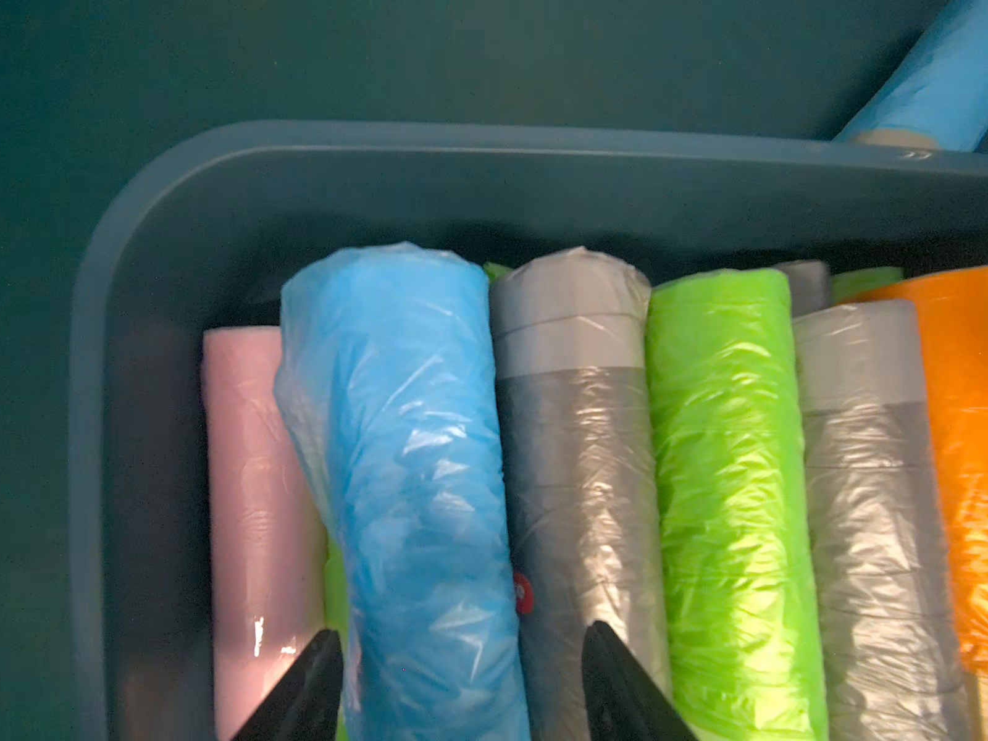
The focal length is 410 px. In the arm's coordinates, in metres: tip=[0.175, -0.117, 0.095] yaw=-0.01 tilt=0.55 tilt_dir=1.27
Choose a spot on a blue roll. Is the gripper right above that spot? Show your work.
Blue roll: at (385, 381)
Going straight down, the gripper lands at: (456, 630)
Error right in the image: about -0.017 m
Error up in the image: about 0.053 m
Image right, in the arm's axes = (cos(yaw), sin(yaw)) = (cos(-0.01), sin(-0.01)) = (1.000, -0.010)
Image up, in the arm's axes = (-sin(yaw), cos(yaw)) = (0.010, 1.000)
Move = error right * image right + error up * image up = -0.017 * (1.000, -0.010) + 0.053 * (0.010, 1.000) = (-0.016, 0.053) m
New position = tip + move = (0.175, -0.117) + (-0.016, 0.053) = (0.159, -0.064) m
Distance to move = sqrt((-0.016)^2 + 0.053^2) = 0.055 m
Lined up (within 0.02 m)? 0.055 >= 0.02, so no
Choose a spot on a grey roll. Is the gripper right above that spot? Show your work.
Grey roll: at (570, 304)
Going straight down, the gripper lands at: (456, 630)
Error right in the image: about 0.030 m
Error up in the image: about 0.073 m
Image right, in the arm's axes = (cos(yaw), sin(yaw)) = (cos(-0.01), sin(-0.01)) = (1.000, -0.010)
Image up, in the arm's axes = (-sin(yaw), cos(yaw)) = (0.010, 1.000)
Move = error right * image right + error up * image up = 0.030 * (1.000, -0.010) + 0.073 * (0.010, 1.000) = (0.031, 0.073) m
New position = tip + move = (0.175, -0.117) + (0.031, 0.073) = (0.206, -0.044) m
Distance to move = sqrt(0.031^2 + 0.073^2) = 0.079 m
Lined up (within 0.02 m)? 0.079 >= 0.02, so no
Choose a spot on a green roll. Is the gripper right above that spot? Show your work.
Green roll: at (738, 577)
Going straight down, the gripper lands at: (456, 630)
Error right in the image: about 0.076 m
Error up in the image: about 0.006 m
Image right, in the arm's axes = (cos(yaw), sin(yaw)) = (cos(-0.01), sin(-0.01)) = (1.000, -0.010)
Image up, in the arm's axes = (-sin(yaw), cos(yaw)) = (0.010, 1.000)
Move = error right * image right + error up * image up = 0.076 * (1.000, -0.010) + 0.006 * (0.010, 1.000) = (0.076, 0.005) m
New position = tip + move = (0.175, -0.117) + (0.076, 0.005) = (0.251, -0.112) m
Distance to move = sqrt(0.076^2 + 0.005^2) = 0.076 m
Lined up (within 0.02 m)? 0.076 >= 0.02, so no
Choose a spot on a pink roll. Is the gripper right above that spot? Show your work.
Pink roll: at (265, 523)
Going straight down, the gripper lands at: (456, 630)
Error right in the image: about -0.054 m
Error up in the image: about 0.014 m
Image right, in the arm's axes = (cos(yaw), sin(yaw)) = (cos(-0.01), sin(-0.01)) = (1.000, -0.010)
Image up, in the arm's axes = (-sin(yaw), cos(yaw)) = (0.010, 1.000)
Move = error right * image right + error up * image up = -0.054 * (1.000, -0.010) + 0.014 * (0.010, 1.000) = (-0.054, 0.015) m
New position = tip + move = (0.175, -0.117) + (-0.054, 0.015) = (0.121, -0.102) m
Distance to move = sqrt((-0.054)^2 + 0.015^2) = 0.056 m
Lined up (within 0.02 m)? 0.056 >= 0.02, so no
